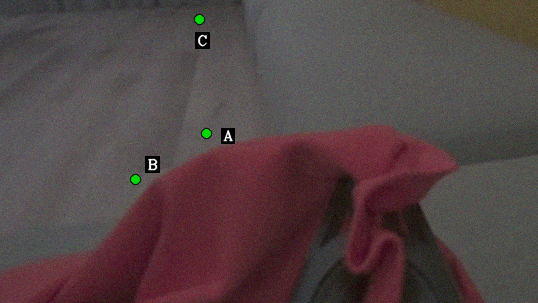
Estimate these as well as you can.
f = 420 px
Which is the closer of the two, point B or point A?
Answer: The nearer one is point B.
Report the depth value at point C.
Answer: About 2.953m.
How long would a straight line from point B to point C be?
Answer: 1.998m or so.
